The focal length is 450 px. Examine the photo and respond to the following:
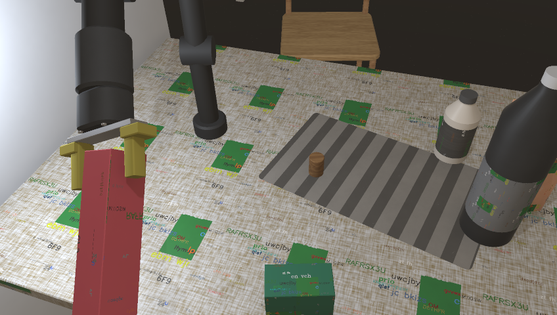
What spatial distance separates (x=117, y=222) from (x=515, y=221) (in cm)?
59.7

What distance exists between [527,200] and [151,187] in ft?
2.107

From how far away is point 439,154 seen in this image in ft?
2.933

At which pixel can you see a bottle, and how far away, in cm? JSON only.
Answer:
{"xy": [458, 128], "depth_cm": 83.2}

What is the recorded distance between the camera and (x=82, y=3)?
0.454 m

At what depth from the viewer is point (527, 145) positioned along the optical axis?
0.600 meters

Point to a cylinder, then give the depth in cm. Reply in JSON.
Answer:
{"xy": [316, 164], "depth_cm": 84.8}

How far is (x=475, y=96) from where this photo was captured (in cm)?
80.5

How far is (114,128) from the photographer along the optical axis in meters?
0.419

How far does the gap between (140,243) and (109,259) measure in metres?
0.036

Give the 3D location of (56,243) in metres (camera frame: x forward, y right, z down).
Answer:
(0.776, -0.382, 0.147)

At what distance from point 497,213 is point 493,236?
56 mm

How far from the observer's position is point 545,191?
2.503 feet

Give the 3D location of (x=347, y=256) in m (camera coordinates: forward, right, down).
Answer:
(0.743, 0.113, 0.162)

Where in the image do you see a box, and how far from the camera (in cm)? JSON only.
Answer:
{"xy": [299, 289], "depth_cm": 62.4}

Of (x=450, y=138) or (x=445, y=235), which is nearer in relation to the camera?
(x=445, y=235)

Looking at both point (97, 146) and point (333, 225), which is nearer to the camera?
point (333, 225)

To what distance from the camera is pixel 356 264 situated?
732 mm

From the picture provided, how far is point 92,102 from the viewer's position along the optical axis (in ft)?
1.390

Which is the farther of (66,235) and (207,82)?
(207,82)
